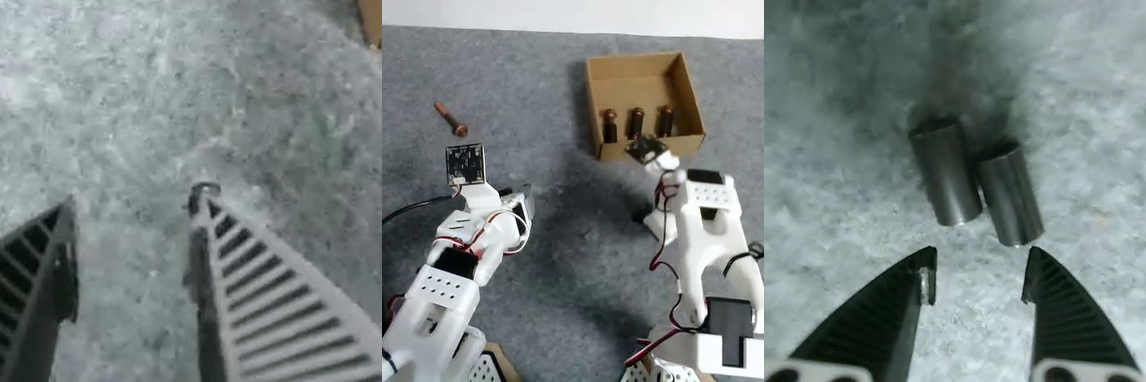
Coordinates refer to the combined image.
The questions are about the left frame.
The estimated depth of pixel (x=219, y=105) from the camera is 218mm.
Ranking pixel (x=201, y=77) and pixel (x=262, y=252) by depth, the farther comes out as pixel (x=201, y=77).
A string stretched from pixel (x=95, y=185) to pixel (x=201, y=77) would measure 48mm.
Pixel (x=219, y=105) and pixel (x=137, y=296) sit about 62mm from each other.
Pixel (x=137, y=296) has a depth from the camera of 192mm.
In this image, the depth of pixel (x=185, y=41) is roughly 220mm.
